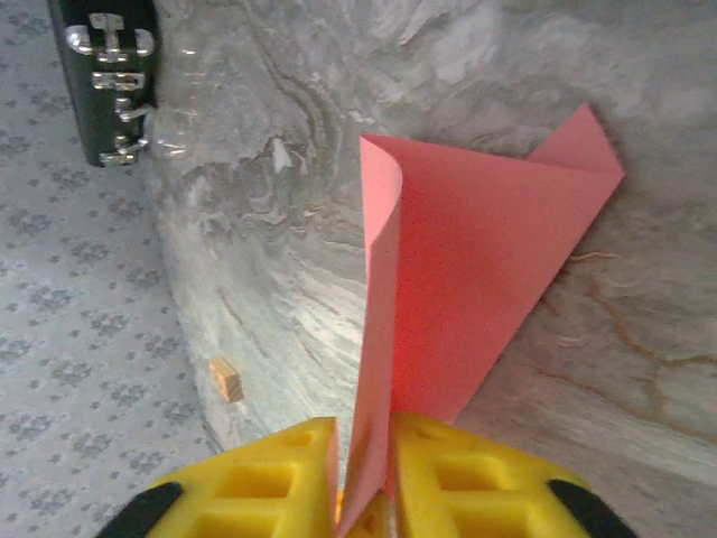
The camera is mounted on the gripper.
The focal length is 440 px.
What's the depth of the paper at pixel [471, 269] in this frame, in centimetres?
Its depth is about 10.7 centimetres.

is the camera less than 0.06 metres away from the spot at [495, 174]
No.

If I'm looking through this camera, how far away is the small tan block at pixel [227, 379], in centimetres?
That's 42.8 centimetres.

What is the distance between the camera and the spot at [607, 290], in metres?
Depth: 0.099 metres.

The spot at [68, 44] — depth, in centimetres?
Maybe 34.4 centimetres.

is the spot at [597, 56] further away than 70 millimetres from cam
Yes.

